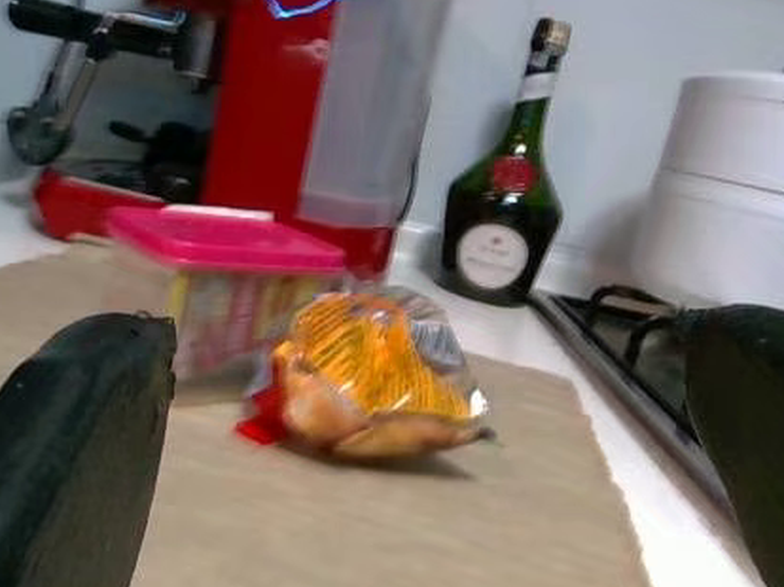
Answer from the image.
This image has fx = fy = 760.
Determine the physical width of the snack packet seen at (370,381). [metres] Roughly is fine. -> about 0.08 metres
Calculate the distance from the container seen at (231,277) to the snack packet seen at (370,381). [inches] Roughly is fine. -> about 3 inches
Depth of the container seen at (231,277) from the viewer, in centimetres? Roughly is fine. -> about 29 centimetres
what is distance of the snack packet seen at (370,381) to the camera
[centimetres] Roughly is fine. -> about 27 centimetres
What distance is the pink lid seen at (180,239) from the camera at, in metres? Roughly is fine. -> about 0.28 metres
